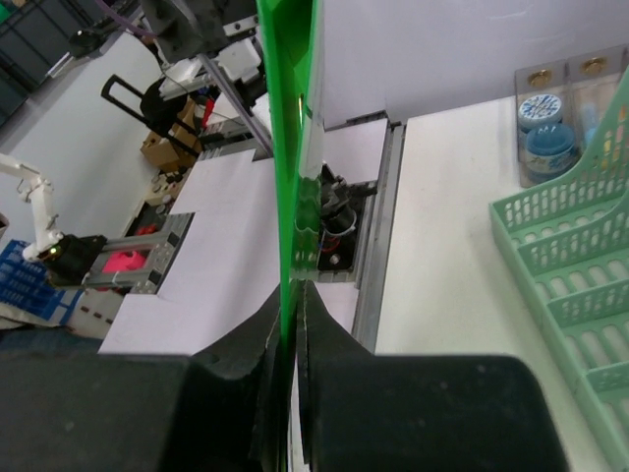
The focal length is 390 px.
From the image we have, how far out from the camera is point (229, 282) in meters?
0.81

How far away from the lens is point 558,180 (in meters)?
0.51

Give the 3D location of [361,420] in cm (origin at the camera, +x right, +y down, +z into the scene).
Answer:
(0.4, 1.4, 3.0)

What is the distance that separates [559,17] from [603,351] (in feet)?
1.81

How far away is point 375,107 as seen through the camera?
87.9 centimetres

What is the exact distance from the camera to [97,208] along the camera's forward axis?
2346 millimetres

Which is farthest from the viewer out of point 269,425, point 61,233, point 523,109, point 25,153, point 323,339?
point 25,153

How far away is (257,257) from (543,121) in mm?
568

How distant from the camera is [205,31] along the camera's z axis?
1.131ft

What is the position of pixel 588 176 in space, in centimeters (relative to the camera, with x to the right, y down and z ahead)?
(36.1, -8.6, 50.2)

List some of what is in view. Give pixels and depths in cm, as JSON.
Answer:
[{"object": "blue crate", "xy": [20, 280], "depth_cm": 169.6}]

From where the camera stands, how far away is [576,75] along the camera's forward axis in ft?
2.18

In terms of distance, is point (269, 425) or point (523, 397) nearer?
point (523, 397)

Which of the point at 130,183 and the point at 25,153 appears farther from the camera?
the point at 130,183

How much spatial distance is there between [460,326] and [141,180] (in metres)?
2.56

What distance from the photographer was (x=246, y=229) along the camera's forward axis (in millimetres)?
887

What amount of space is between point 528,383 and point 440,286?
585mm

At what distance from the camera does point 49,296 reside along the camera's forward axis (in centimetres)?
177.2
